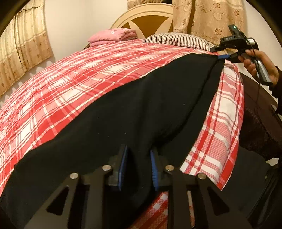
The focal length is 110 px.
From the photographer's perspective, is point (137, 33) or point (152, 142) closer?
point (152, 142)

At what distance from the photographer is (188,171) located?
0.362 feet

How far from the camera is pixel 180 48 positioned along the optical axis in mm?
551

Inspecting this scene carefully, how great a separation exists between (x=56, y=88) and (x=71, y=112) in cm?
20.3

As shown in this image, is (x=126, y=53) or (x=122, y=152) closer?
(x=122, y=152)

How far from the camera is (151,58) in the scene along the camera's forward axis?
0.376 metres

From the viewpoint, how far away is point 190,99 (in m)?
0.178

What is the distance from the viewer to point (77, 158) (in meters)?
0.115

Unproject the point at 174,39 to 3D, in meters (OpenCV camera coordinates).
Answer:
(0.319, -0.700, 0.700)

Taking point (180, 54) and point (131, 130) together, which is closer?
point (131, 130)

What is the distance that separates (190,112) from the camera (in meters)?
0.162

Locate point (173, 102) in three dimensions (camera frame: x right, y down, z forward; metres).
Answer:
(0.061, -0.031, 0.175)

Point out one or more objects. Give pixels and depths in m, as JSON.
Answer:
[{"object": "brown-and-white striped pillow", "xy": [178, 39], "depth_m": 0.683}, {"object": "red-and-white plaid bedspread", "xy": [74, 84], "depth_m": 0.278}]

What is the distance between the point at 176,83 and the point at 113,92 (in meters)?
0.130

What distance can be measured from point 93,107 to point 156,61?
0.289 meters

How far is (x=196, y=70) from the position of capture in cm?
22.6

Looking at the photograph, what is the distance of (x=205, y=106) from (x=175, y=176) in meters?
0.158

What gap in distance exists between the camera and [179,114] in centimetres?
15.8
